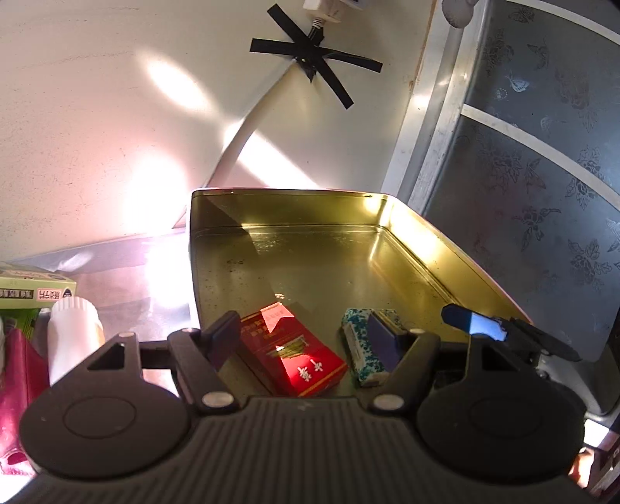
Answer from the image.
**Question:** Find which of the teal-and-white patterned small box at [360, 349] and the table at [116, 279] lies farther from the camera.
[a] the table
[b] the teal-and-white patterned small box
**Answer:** [a]

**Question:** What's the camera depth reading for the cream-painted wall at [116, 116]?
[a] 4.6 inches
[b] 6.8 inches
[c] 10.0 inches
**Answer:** [c]

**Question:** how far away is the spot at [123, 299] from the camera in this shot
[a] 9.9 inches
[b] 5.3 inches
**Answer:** [a]

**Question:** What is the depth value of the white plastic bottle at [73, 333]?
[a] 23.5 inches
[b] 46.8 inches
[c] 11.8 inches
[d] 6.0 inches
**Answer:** [d]

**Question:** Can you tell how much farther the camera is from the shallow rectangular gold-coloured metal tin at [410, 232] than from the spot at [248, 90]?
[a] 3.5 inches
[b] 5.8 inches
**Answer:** [a]

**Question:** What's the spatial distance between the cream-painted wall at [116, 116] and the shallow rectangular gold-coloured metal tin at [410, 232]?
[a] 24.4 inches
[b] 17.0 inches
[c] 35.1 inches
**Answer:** [b]

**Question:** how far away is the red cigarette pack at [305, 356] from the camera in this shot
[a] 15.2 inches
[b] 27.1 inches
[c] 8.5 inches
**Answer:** [c]

